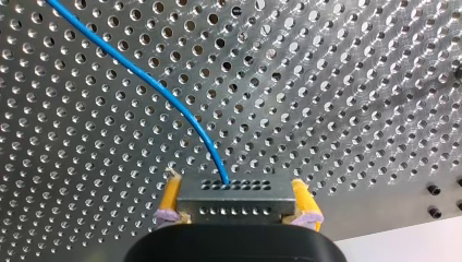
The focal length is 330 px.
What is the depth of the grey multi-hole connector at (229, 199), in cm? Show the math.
True size ≈ 4.0 cm
Edge pixels: (178, 199), (294, 199)
Size in pixels = 294 − 178 = 116 px
Depth = focal length × true size / size in pixels = 330 × 4.0 / 116 = 11.4 cm
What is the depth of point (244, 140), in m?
0.316
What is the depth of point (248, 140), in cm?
31.6
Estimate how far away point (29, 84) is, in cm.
29.8
